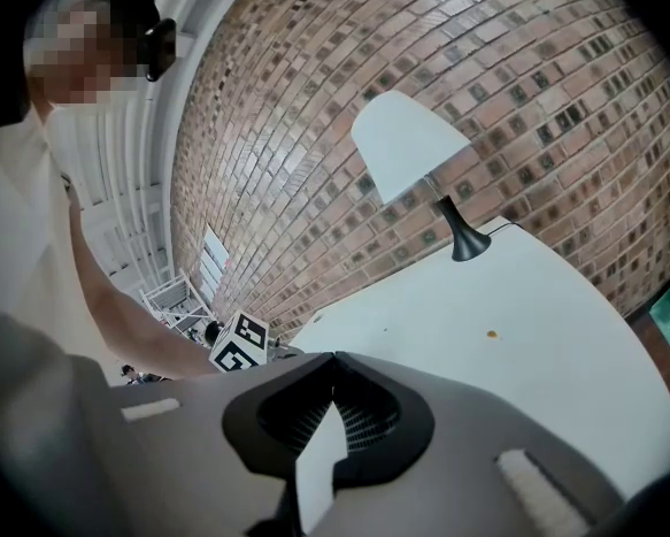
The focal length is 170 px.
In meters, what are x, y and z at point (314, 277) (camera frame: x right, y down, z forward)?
(-0.092, 0.041, 0.761)

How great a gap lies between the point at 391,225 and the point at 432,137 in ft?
1.000

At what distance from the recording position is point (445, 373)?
15.9cm

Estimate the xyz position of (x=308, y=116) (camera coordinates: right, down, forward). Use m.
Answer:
(-0.085, -0.493, 0.453)

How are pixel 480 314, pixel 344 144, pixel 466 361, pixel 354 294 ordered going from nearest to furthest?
pixel 466 361, pixel 480 314, pixel 344 144, pixel 354 294

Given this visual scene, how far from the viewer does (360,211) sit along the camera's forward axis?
20.86 inches

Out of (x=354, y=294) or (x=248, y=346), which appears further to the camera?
(x=354, y=294)

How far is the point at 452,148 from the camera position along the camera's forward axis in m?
0.203

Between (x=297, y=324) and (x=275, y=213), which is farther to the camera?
(x=297, y=324)

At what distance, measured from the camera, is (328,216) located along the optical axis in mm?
593

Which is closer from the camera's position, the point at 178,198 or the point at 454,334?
the point at 454,334

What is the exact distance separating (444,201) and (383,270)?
0.316m

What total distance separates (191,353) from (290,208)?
0.583m

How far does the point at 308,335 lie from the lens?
608 millimetres

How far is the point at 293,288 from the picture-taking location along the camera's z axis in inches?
34.11

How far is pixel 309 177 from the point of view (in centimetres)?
55.6

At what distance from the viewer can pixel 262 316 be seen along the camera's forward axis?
1214mm

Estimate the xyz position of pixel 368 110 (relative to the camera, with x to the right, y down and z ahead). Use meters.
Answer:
(0.060, -0.281, 0.243)

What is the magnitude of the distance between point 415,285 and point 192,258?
2042mm

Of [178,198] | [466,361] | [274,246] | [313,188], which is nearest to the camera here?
[466,361]

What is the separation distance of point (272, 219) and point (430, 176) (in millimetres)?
620

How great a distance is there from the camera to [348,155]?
465 millimetres

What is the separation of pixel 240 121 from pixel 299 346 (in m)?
0.961
